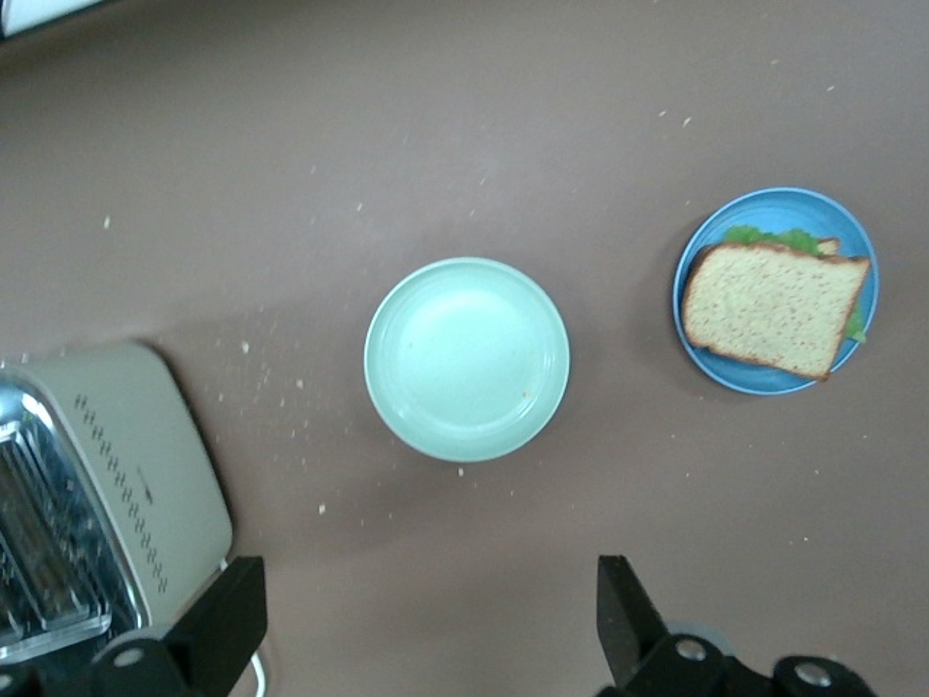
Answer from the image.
Prompt: What's the fingertip-to-target distance if the target is the toaster?
Response: 35.9 centimetres

Prompt: Is the blue plate at (466, 347) at a distance of less than 20 centimetres from the tips of the gripper fingers?
Response: no

